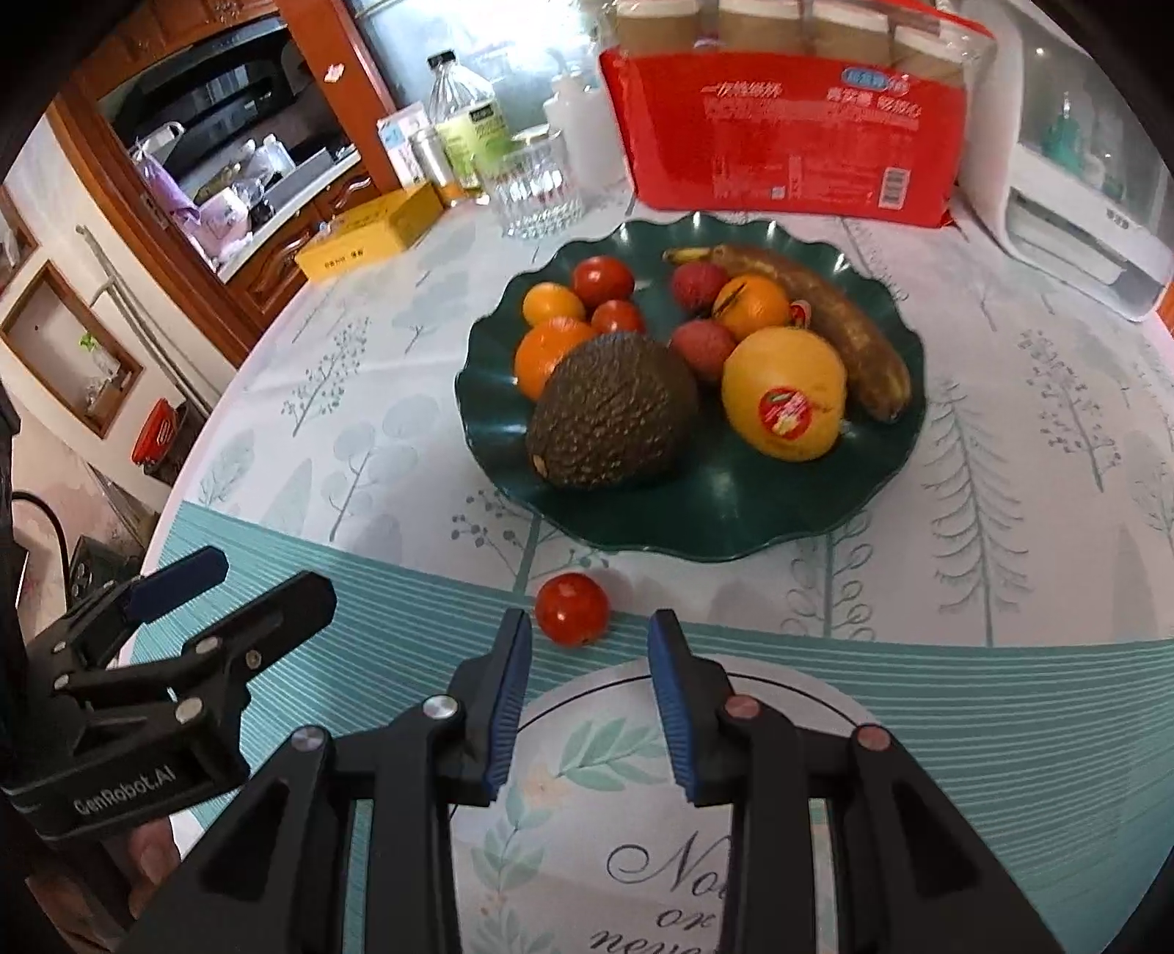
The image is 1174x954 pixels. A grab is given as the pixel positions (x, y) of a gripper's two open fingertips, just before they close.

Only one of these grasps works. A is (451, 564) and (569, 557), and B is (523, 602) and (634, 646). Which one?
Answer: B

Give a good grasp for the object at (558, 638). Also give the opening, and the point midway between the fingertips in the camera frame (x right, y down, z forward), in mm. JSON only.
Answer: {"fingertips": [[531, 587], [623, 658]], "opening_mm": 49, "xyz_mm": [-6, 46, 172]}

